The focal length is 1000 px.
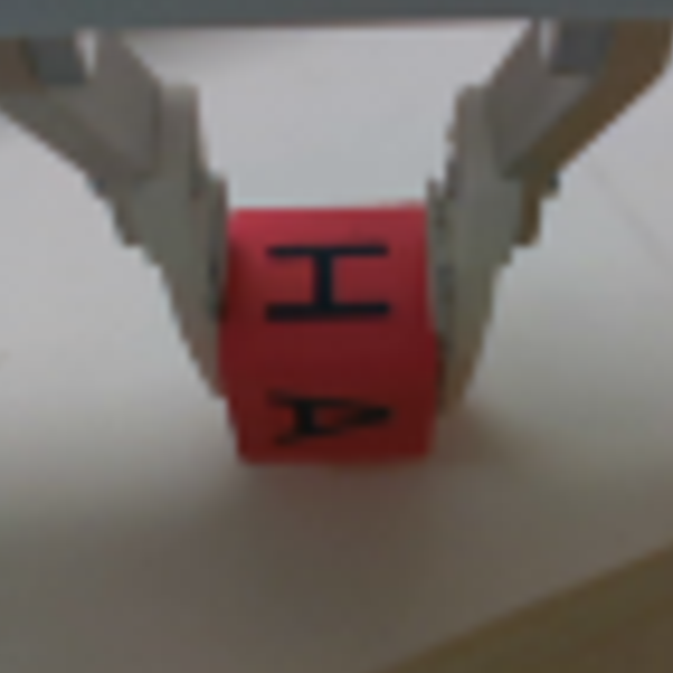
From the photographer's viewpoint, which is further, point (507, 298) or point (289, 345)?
point (507, 298)

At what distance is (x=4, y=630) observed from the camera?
18.3 centimetres

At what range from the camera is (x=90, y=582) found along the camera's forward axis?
0.186 meters

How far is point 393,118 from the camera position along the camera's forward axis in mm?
247

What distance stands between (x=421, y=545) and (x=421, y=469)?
0.016m

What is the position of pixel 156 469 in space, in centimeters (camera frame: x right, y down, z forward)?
(-3.5, 2.6, 19.8)

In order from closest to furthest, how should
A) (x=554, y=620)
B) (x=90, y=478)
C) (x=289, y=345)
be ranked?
(x=554, y=620) → (x=289, y=345) → (x=90, y=478)

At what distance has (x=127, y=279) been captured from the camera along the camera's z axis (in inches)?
8.77

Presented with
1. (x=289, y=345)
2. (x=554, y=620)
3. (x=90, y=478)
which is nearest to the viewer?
(x=554, y=620)

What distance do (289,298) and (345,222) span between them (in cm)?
1.8

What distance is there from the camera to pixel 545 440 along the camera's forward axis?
0.646 feet

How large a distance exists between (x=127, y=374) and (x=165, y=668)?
0.202 feet

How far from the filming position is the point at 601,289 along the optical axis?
0.216 meters

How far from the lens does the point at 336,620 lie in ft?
0.590

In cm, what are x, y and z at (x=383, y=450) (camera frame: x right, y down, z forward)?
(0.9, 2.2, 19.3)

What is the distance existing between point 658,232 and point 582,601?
135 millimetres

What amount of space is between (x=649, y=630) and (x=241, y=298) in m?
0.093

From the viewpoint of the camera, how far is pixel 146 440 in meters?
0.201

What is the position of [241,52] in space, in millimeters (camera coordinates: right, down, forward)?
(-25, -75, 265)

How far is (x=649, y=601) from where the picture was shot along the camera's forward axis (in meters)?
0.107

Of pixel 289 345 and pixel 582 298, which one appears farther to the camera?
pixel 582 298

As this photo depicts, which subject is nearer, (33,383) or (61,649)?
(61,649)

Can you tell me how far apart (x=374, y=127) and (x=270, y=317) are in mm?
90
